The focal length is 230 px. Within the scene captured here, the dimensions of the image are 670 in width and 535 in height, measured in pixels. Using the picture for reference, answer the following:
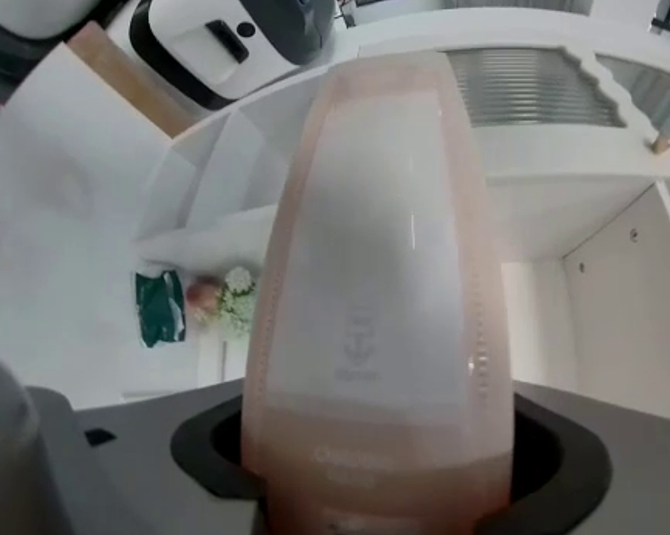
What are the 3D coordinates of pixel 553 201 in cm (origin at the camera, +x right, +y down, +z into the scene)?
(19.8, -6.3, 15.4)

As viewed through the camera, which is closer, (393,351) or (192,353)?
(393,351)

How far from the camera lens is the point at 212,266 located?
1.472ft

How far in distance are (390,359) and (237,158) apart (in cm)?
45.0

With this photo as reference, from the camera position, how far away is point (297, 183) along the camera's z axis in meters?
0.104

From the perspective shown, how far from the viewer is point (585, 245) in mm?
207

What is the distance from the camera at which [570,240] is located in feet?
0.701

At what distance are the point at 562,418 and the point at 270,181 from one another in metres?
0.532

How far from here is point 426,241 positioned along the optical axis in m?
0.081

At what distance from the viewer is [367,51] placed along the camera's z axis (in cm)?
26.7

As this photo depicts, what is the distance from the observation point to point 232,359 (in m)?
0.519

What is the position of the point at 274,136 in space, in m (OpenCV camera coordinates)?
(-0.132, -0.267, 0.454)

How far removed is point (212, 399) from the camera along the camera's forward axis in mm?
85

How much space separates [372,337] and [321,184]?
67 mm

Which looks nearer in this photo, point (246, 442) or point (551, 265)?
point (246, 442)

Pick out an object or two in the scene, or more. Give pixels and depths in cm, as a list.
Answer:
- pink pack (376, 263): 8.4 cm
